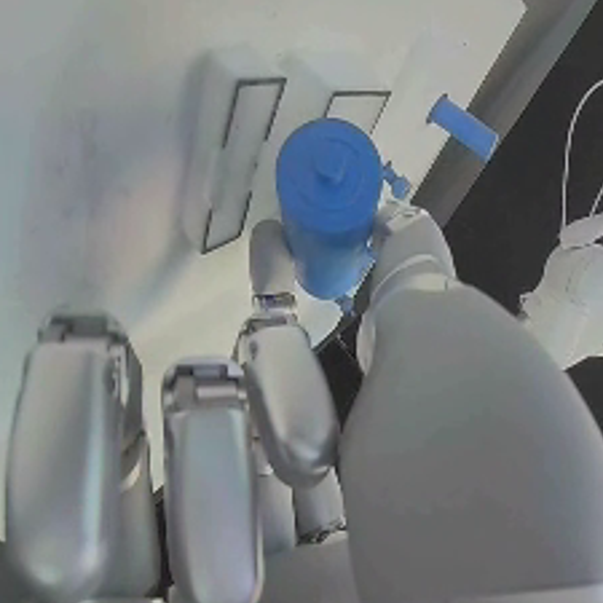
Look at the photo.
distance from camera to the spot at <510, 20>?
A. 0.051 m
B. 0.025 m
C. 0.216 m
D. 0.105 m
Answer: C
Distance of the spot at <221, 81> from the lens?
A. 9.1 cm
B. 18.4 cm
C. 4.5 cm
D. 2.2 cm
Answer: A
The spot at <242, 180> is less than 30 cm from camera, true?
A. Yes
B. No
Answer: A
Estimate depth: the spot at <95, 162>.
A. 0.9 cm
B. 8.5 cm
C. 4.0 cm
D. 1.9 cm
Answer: B
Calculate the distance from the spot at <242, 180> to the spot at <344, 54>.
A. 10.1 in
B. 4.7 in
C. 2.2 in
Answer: C
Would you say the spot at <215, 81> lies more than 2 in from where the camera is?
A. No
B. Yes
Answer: B
